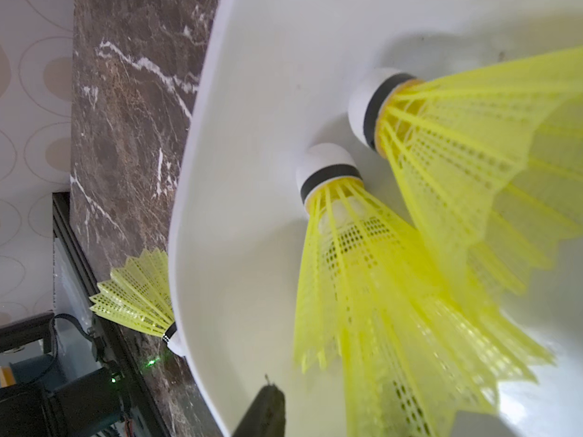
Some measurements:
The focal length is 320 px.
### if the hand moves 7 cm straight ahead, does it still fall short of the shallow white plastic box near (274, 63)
No

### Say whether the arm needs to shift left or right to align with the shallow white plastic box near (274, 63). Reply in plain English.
Left, as far as I can tell.

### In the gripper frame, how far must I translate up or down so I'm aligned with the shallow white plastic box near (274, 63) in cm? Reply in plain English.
A correction of 8.5 cm up.

